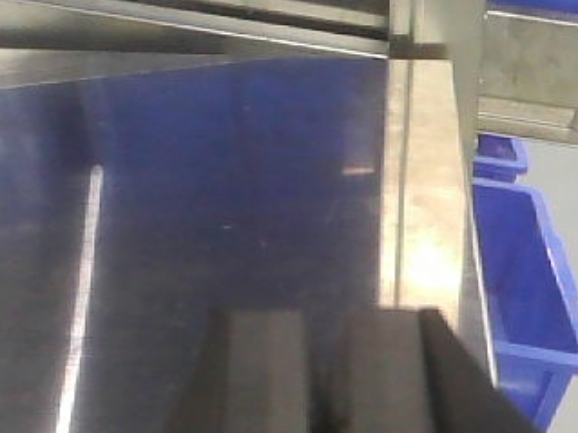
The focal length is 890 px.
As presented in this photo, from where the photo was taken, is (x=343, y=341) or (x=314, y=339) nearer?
(x=343, y=341)

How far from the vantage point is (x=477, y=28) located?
58.7 cm

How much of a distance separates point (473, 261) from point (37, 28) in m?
0.376

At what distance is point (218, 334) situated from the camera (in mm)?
141

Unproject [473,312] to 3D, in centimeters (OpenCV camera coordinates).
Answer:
(7.3, 3.8, 35.8)

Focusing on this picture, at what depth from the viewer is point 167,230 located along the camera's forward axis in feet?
1.343

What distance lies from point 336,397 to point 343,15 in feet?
1.810

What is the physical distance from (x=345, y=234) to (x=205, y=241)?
63 mm

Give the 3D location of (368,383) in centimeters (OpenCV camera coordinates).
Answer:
(0.9, 1.8, 9.9)

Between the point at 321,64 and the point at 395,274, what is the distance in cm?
23.0

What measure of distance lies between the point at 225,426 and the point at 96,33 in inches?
22.17

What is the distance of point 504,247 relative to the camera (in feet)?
4.125

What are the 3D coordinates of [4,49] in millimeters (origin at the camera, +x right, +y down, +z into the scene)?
(-189, -112, 596)

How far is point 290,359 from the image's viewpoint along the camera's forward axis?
10.3 centimetres

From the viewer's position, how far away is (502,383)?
988 mm

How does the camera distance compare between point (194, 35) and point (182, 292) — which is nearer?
point (182, 292)

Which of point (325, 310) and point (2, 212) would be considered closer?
point (325, 310)

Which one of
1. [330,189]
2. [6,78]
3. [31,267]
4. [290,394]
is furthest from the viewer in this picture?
[6,78]

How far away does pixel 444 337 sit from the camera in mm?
110

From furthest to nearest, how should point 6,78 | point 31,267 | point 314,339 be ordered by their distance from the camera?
point 6,78, point 31,267, point 314,339

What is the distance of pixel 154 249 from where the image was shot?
0.397 meters

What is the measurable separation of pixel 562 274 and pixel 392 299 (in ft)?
2.548

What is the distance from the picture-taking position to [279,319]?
4.37 inches
